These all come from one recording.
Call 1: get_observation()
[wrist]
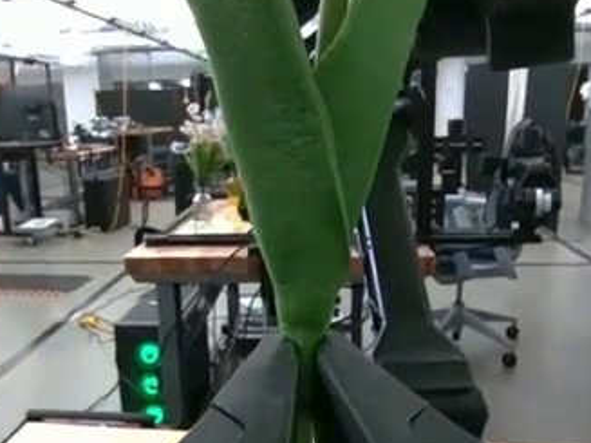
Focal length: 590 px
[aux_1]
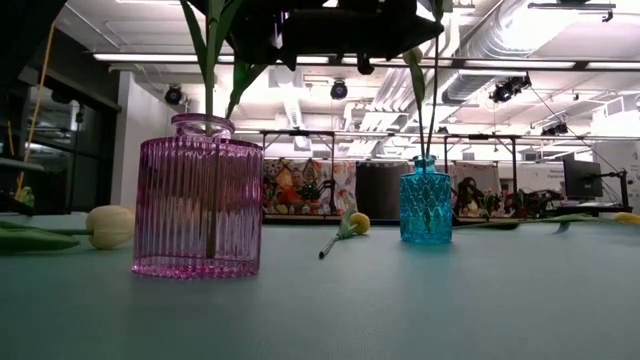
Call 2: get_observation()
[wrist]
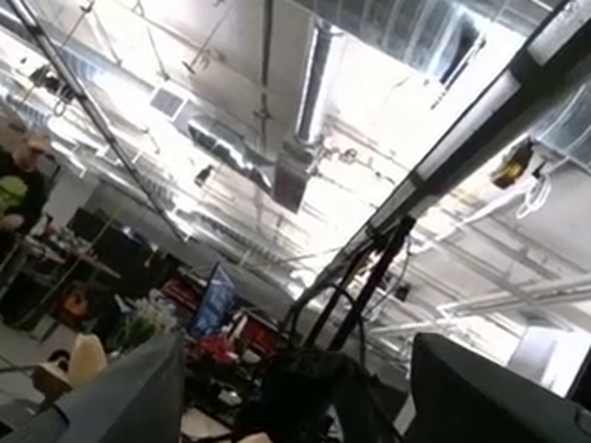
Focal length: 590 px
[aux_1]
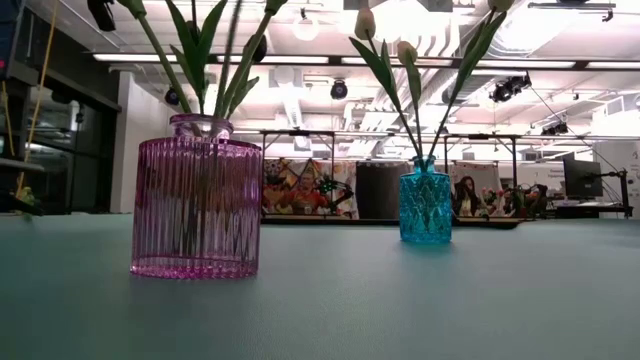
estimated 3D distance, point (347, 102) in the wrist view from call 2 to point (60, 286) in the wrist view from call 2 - 354 cm
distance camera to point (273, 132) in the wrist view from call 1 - 10 cm
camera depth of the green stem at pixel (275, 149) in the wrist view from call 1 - 10 cm
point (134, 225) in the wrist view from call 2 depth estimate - 599 cm
